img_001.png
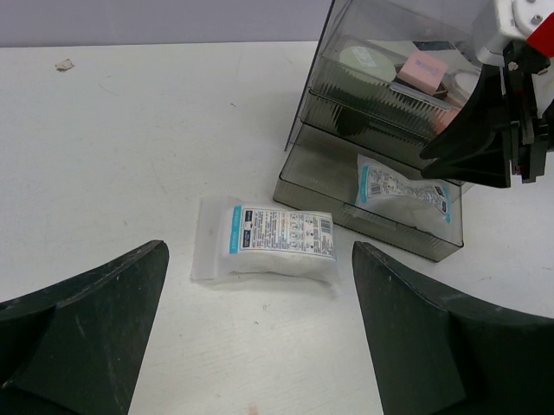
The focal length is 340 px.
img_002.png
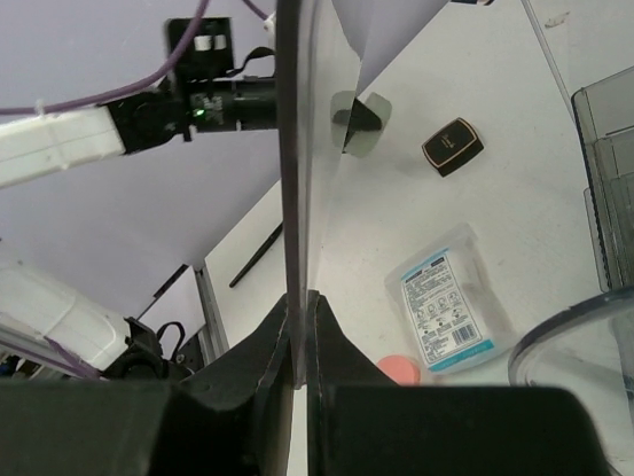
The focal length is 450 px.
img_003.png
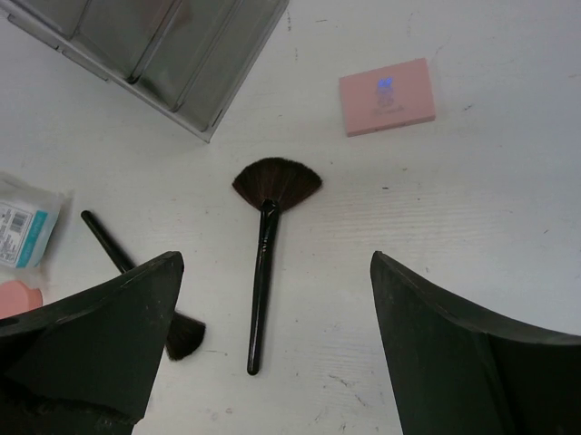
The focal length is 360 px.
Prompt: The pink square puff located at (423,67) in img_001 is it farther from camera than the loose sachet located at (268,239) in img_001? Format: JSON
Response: {"answer": true}

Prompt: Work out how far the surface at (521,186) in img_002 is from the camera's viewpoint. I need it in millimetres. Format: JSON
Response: {"answer_mm": 489}

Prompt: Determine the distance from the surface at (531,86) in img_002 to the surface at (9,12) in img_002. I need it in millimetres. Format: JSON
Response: {"answer_mm": 704}

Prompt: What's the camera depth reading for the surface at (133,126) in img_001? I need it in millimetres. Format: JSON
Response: {"answer_mm": 482}

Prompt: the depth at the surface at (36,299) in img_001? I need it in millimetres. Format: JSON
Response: {"answer_mm": 83}

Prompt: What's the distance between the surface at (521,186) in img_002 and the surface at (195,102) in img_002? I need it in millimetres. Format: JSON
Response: {"answer_mm": 363}

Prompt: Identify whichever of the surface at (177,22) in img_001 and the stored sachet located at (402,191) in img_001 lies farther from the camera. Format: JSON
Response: {"answer": "surface at (177,22) in img_001"}

